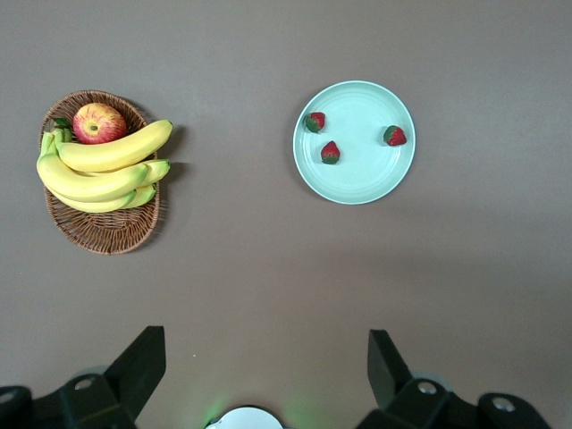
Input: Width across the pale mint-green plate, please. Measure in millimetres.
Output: Close to 199mm.
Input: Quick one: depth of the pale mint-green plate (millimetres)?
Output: That's 593mm.
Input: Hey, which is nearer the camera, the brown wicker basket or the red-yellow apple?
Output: The red-yellow apple.
